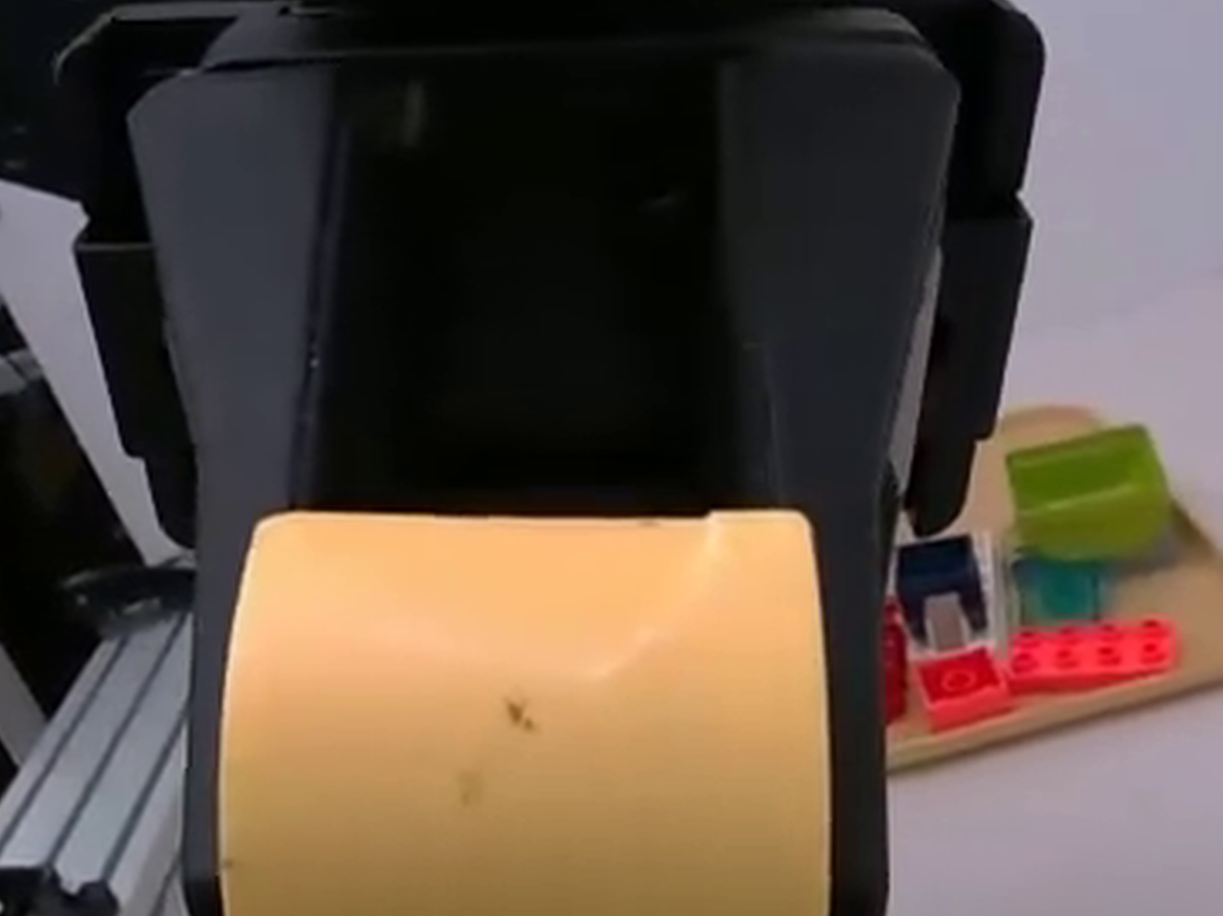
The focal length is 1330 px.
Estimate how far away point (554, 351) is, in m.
0.122
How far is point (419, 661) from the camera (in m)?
0.068
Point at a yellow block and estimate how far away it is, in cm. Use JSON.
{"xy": [523, 745], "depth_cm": 6.7}
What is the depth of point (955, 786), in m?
0.510
